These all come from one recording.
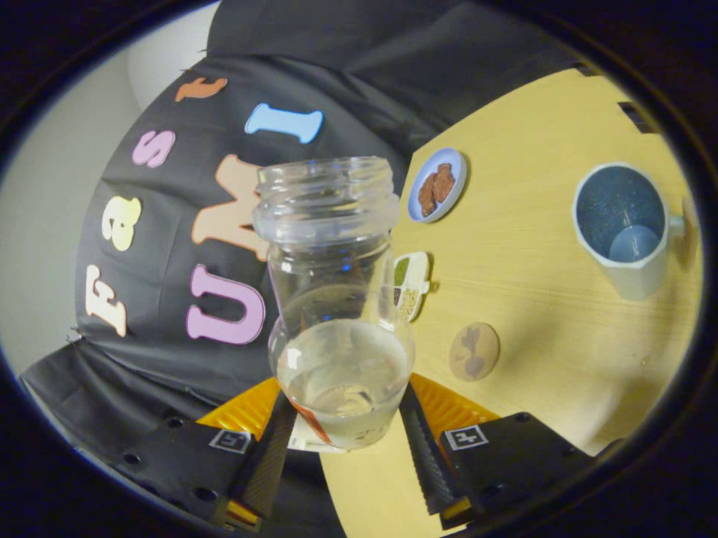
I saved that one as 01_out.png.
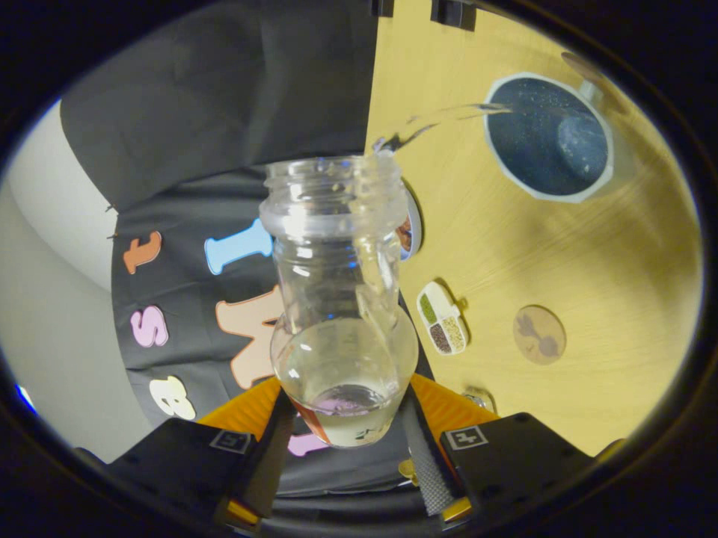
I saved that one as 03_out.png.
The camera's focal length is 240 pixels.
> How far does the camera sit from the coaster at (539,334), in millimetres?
217
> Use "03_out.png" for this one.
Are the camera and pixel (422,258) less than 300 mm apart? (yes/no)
no
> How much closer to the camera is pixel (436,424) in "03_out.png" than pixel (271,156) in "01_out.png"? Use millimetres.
634
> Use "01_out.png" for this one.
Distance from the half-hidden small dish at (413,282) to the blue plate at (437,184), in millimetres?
259
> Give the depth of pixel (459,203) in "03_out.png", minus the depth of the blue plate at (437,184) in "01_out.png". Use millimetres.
-179
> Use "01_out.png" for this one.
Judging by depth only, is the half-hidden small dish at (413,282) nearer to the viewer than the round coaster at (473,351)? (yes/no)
no
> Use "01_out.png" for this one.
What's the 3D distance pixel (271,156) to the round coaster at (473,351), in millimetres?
837
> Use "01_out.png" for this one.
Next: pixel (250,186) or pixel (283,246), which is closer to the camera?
pixel (283,246)
